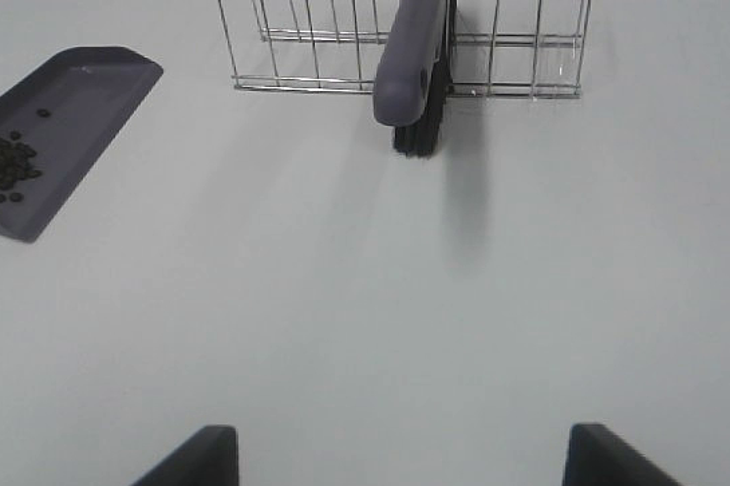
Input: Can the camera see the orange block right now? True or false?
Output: false
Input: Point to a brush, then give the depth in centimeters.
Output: (x=415, y=60), 37.3 centimetres
